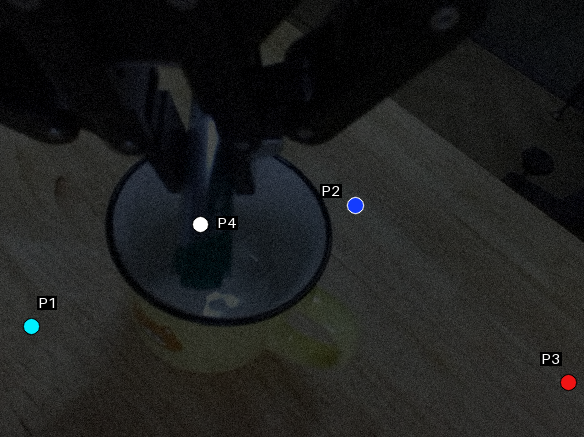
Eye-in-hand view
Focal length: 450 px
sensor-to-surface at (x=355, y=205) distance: 12.9 in.
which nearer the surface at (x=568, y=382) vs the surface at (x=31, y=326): The surface at (x=31, y=326).
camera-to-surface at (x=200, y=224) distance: 5.8 in.
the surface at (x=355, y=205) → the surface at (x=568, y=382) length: 7.0 in.
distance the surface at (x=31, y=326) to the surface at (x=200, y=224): 5.7 in.
